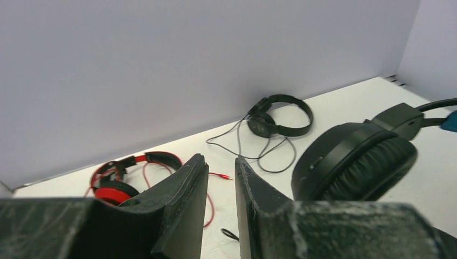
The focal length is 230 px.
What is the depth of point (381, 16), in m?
0.62
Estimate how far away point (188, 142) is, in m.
0.64
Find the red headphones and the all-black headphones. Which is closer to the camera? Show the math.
Red headphones: pixel (111, 189), depth: about 44.1 cm
All-black headphones: pixel (264, 128), depth: about 58.0 cm
Compare the depths: 44.1 < 58.0
Closer to the camera: red headphones
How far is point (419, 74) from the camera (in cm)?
69.0
